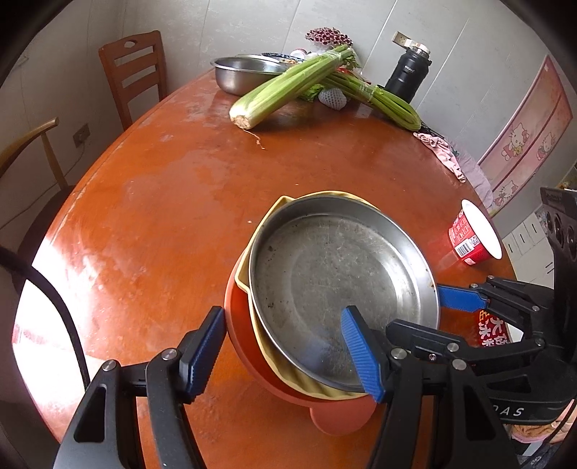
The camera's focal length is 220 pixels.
[request] Give me the direct distance from the orange bowl near (242,336) to the spot at (184,332). [meters]
(Use "NOT_FOUND" if it's out of view.)
[reply] Looks like 0.051 m.
[request] The spot at (174,112) is less than 0.5 m from camera, true?
[reply] yes
[request] Estimate the camera's range to the spot at (132,326). [meters]
[reply] It's roughly 0.120 m from the lens.
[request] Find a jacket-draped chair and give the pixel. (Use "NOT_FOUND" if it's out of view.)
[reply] NOT_FOUND
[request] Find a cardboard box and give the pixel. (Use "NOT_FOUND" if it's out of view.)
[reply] NOT_FOUND
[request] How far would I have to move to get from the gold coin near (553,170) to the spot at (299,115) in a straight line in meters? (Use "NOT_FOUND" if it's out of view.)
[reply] NOT_FOUND
[request] Give a pixel on a steel bowl, and its distance along the optical axis in meters. (Use "NOT_FOUND" if it's out of view.)
[reply] (242,74), 0.284 m
